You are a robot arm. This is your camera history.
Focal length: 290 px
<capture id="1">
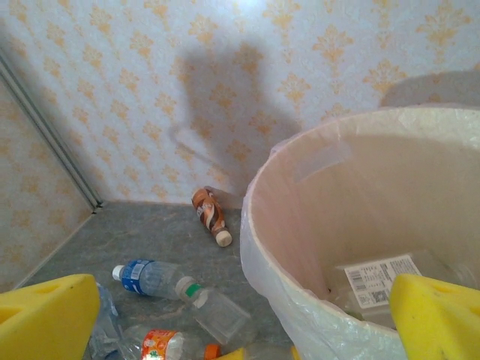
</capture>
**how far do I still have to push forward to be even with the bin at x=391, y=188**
0.248 m

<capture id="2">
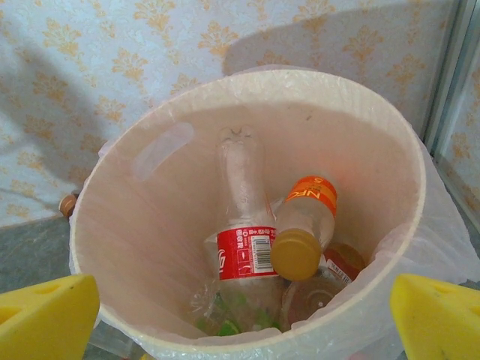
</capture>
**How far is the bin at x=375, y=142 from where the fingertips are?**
0.207 m

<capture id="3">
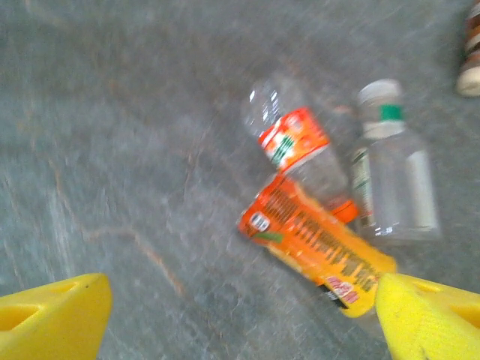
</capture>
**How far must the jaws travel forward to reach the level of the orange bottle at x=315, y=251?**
0.112 m

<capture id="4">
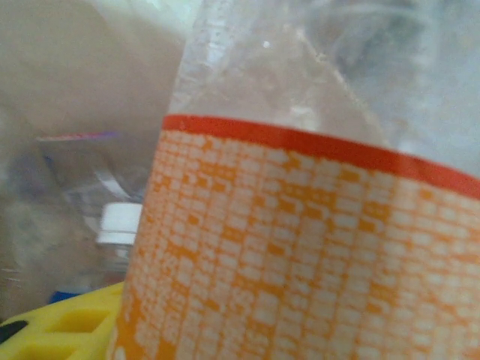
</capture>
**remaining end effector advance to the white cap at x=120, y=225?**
0.052 m

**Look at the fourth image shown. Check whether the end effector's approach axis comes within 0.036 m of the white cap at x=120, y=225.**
no

